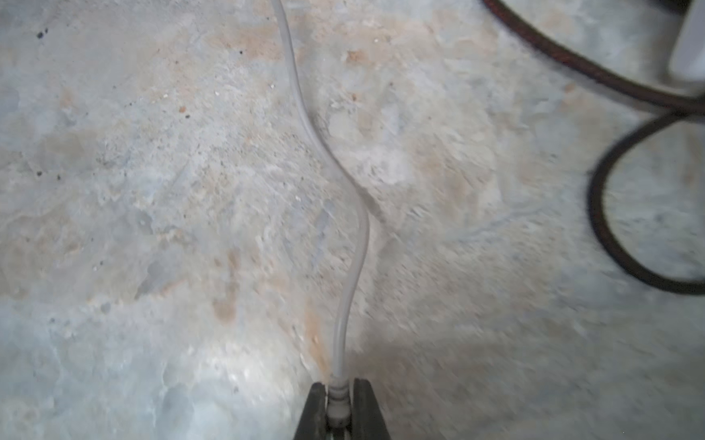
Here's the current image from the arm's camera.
Tell me the distance between the camera and pixel (554,439). A rough figure will do. Use a full sentence.
=> The range from the camera to pixel (554,439) is 97 millimeters.
How far is pixel (129,438) from me, looking through this camera? A rough figure will do. Use a full sentence.
=> From the lens, pixel (129,438) is about 107 millimeters away.
If you measured straight from pixel (180,231) to pixel (373,342) with a ruler, what would you get? A rough figure will do. Use a full sentence.
=> The real-world distance between pixel (180,231) and pixel (373,342) is approximately 99 millimeters.
Say the depth of pixel (234,94). A rough figure will do. Use a full sentence.
=> Pixel (234,94) lies at roughly 135 millimeters from the camera.
Pixel (417,94) — depth? A rough figure will do. Use a full sentence.
=> Measured from the camera, pixel (417,94) is 128 millimeters away.
Let me check the distance from pixel (129,438) to pixel (554,439). A rough figure will do. Use a full sentence.
=> The distance from pixel (129,438) to pixel (554,439) is 173 millimeters.
How distant is pixel (417,94) from pixel (296,232)? A rough figure will do. Use a full sentence.
=> Pixel (417,94) lies at a distance from pixel (296,232) of about 79 millimeters.
